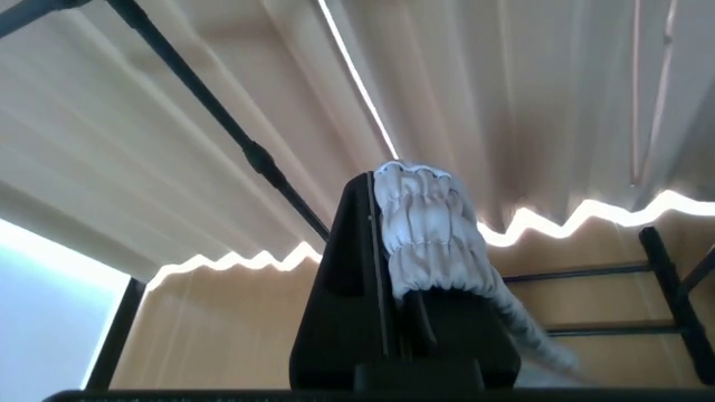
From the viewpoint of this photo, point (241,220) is 132.4 centimetres away.
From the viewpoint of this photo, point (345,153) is 103.1 centimetres away.
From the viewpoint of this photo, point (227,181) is 114.8 centimetres away.
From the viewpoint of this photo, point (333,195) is 114.2 centimetres away.
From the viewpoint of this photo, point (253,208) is 127.4 centimetres away.
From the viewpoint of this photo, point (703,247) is 99.4 centimetres away.
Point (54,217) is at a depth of 136.0 centimetres.
